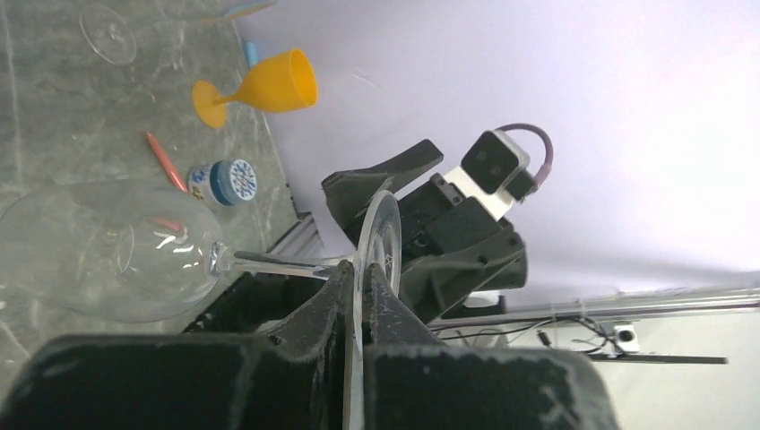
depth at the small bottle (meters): 0.512
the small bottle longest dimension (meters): 0.089
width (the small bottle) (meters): 0.060
